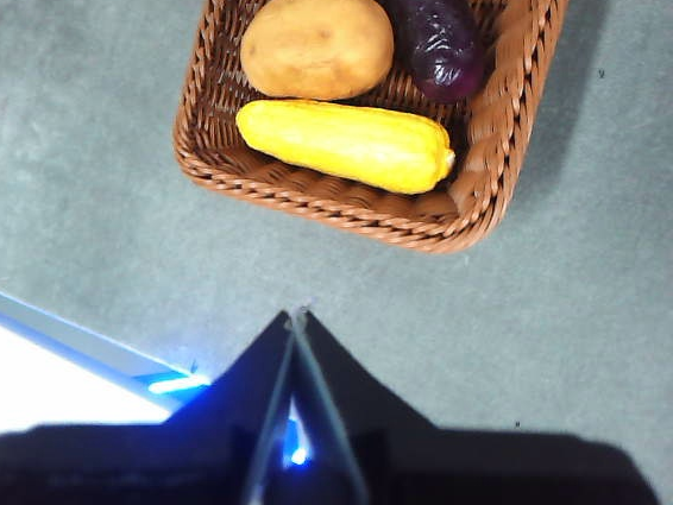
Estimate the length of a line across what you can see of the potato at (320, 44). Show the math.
True span ≈ 8.7 cm
Opposite edges: (242, 40), (393, 48)
Span in pixels = √((393 − 242)² + (48 − 40)²) = 151 px
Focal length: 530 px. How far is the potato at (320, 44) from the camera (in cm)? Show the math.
Distance from the camera = focal length × true span ÷ span in pixels = 530 × 8.7 ÷ 151 = 30.5 cm
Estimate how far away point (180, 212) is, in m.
0.39
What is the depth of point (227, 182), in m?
0.30
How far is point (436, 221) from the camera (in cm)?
26.7
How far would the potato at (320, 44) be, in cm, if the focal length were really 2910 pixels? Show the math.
Distance from the camera = focal length × true span ÷ span in pixels = 2910 × 8.7 ÷ 151 = 167.7 cm
